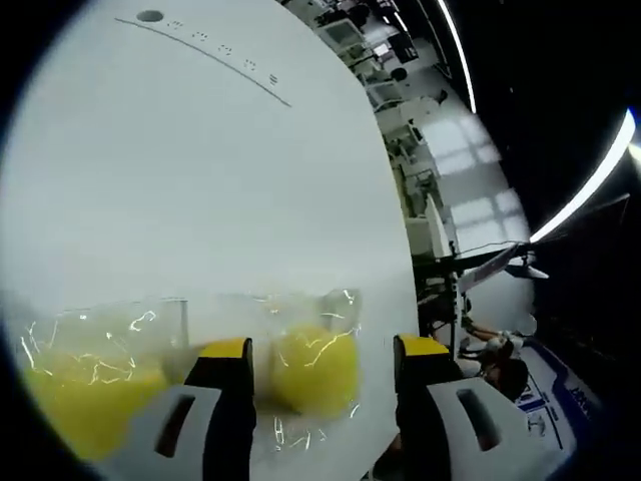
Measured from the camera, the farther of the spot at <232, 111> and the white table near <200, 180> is the spot at <232, 111>.
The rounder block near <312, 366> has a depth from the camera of 13.1 cm.
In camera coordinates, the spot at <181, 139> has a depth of 11.9 cm.
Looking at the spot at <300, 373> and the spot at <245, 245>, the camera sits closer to the spot at <300, 373>.
